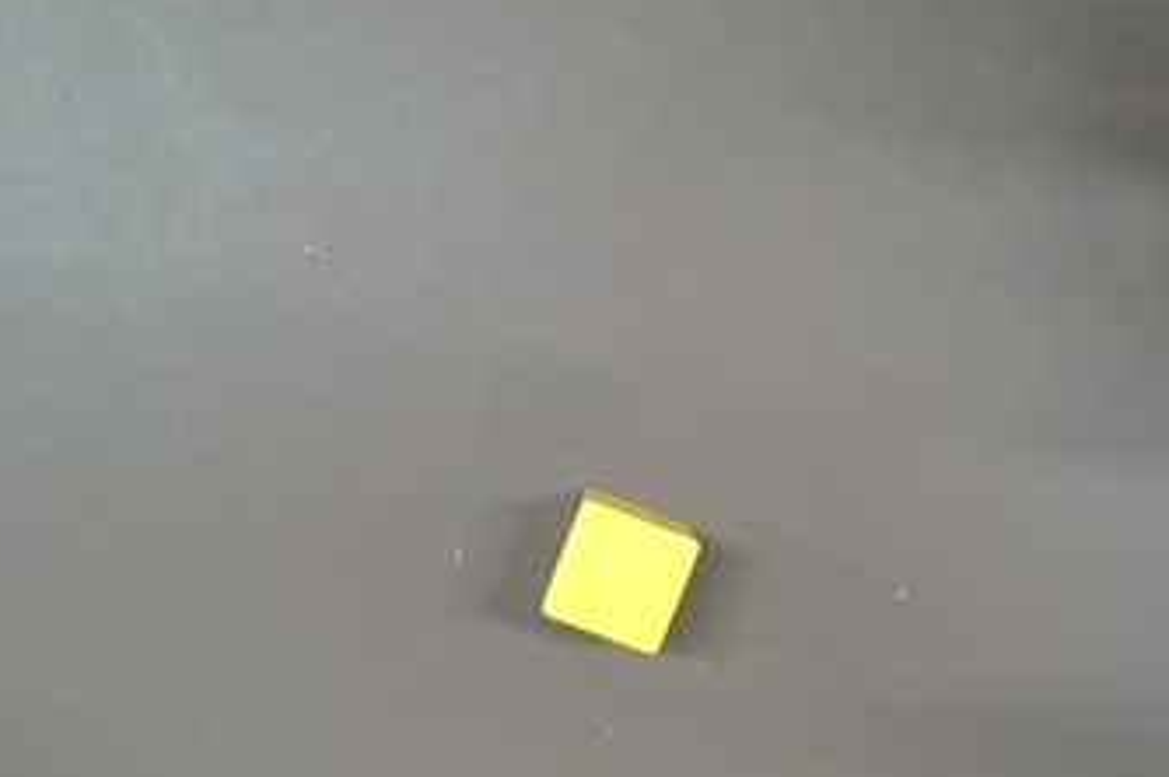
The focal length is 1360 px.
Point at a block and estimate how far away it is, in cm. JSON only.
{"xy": [624, 572], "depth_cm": 54.0}
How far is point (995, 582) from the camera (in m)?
0.585
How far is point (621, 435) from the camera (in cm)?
58.1
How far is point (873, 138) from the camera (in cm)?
56.2
